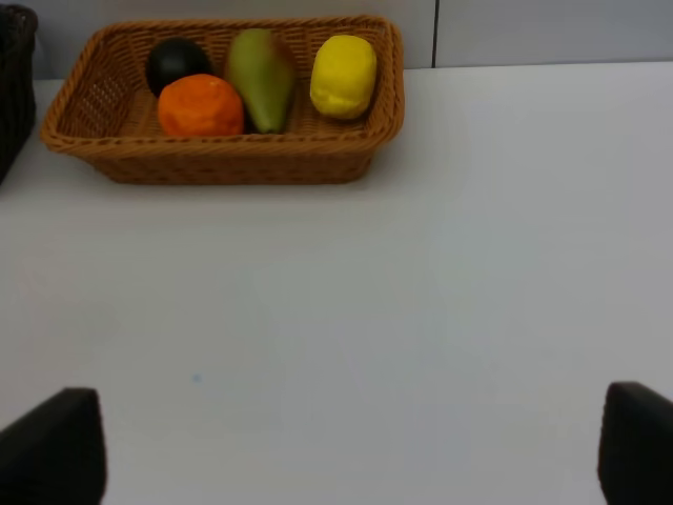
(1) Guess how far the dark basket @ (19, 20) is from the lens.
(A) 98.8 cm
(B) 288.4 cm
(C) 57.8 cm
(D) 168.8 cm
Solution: (C) 57.8 cm
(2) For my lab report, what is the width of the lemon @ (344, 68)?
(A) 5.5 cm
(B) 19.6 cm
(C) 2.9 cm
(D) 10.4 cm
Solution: (A) 5.5 cm
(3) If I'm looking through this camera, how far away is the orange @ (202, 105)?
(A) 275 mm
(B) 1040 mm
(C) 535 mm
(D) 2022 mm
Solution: (C) 535 mm
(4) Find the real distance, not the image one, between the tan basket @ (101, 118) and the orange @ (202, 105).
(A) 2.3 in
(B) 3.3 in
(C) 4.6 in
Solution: (C) 4.6 in
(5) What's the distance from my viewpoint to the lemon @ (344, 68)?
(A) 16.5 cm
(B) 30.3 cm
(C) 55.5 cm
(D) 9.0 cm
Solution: (C) 55.5 cm
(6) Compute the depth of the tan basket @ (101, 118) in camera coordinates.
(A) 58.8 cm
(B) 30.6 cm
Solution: (A) 58.8 cm
